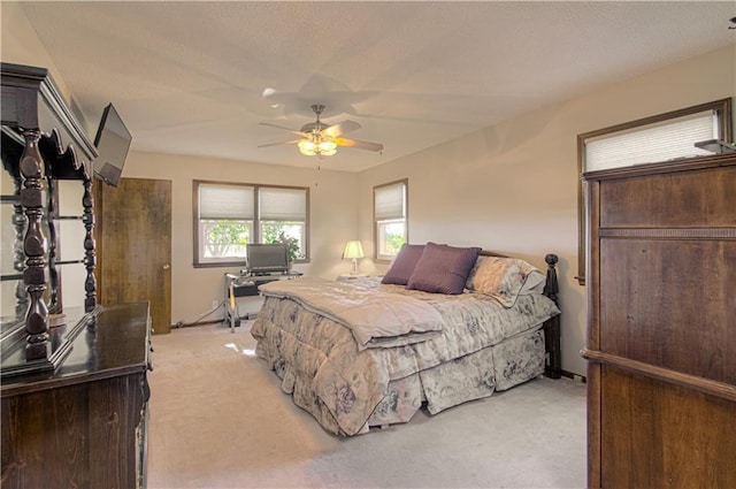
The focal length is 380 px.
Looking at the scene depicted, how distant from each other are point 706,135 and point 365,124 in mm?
2667

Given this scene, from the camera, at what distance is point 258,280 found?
16.9ft

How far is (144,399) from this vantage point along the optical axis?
1.27 m

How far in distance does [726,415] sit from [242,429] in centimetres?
234

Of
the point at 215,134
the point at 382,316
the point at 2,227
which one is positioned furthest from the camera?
the point at 215,134

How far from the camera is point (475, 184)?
13.6 ft

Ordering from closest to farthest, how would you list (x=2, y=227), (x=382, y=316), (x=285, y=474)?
(x=2, y=227)
(x=285, y=474)
(x=382, y=316)

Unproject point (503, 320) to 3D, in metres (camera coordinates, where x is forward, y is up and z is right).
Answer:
(2.95, -0.60, 1.06)

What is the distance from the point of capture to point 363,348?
2.26 metres

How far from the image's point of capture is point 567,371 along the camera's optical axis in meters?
3.25

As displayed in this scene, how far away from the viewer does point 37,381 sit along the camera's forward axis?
40.5 inches

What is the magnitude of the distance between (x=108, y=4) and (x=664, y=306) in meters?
2.74

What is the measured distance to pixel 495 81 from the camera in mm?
2830

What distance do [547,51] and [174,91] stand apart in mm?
2703

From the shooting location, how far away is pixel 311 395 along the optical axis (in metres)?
2.56

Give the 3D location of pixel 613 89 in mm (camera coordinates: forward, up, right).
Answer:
(2932, 1210, 1914)

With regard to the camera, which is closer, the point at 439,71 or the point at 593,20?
the point at 593,20

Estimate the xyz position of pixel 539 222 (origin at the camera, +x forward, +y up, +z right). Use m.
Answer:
(3.46, 0.20, 1.58)

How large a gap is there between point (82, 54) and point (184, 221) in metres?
3.11

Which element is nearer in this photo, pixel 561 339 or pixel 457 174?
pixel 561 339

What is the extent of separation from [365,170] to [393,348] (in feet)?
14.3

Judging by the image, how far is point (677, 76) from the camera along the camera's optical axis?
2584 mm

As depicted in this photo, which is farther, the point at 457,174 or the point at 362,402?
the point at 457,174
